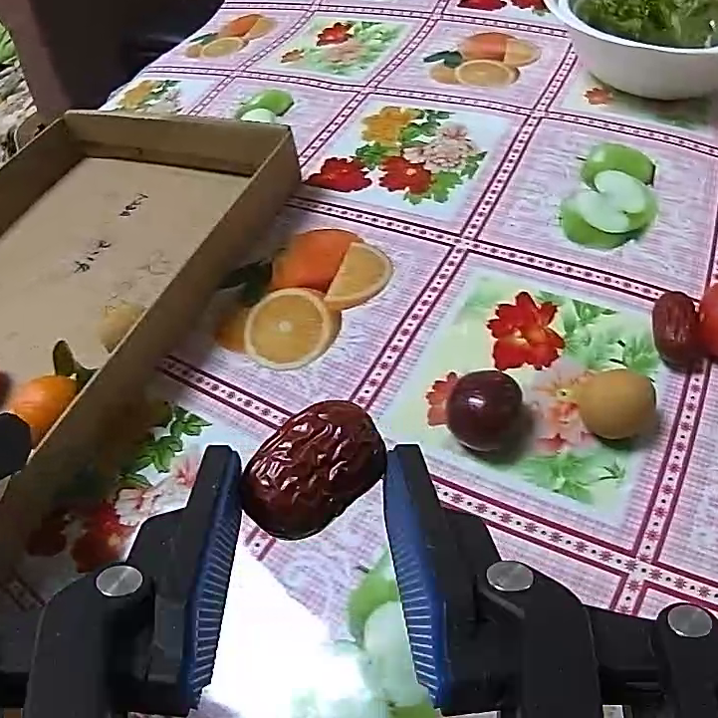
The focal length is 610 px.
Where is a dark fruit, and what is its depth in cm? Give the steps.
Position in the image: (488, 400)
Edge pixels: (483, 370), (483, 452)
Size in the image = 452 - 370 = 82 px
Physical size ≈ 2.9 cm
Distance from the camera = focal length · physical size / size in the image = 610 · 2.9 / 82 = 21.6 cm
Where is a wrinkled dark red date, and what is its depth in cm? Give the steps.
Position in the image: (322, 458)
Edge pixels: (256, 523), (368, 416)
Size in the image = √((368 - 256)² + (523 - 416)²) = 155 px
Physical size ≈ 3.0 cm
Distance from the camera = focal length · physical size / size in the image = 610 · 3.0 / 155 = 11.8 cm
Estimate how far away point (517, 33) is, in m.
0.422
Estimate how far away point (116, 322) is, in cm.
26.8
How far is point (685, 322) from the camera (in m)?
0.206
